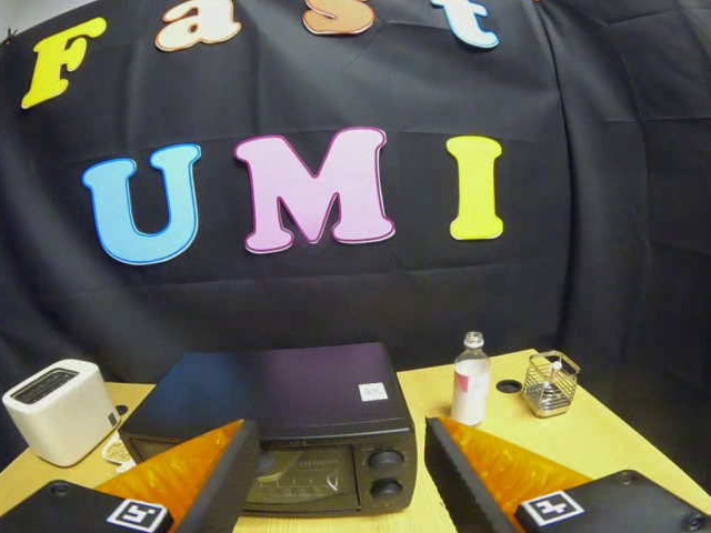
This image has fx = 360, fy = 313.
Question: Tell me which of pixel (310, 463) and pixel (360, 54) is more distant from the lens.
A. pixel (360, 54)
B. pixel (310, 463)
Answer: A

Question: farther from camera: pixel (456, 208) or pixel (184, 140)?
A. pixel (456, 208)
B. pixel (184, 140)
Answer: A

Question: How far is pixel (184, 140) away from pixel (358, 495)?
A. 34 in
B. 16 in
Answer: A

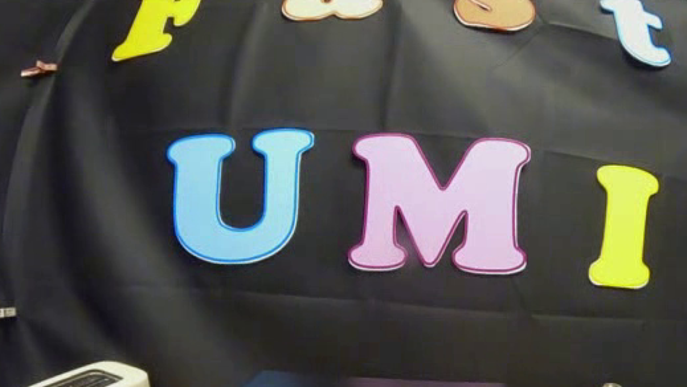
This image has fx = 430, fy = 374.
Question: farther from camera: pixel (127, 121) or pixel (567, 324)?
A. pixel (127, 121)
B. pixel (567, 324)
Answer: A

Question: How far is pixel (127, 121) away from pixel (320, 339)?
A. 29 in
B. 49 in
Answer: A

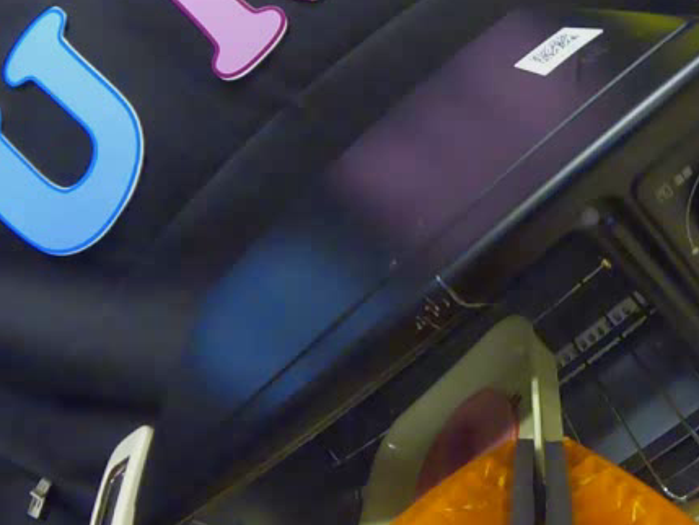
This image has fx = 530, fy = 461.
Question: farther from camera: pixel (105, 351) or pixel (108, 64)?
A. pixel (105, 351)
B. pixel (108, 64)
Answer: A

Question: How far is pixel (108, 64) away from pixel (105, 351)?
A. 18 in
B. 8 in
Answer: A

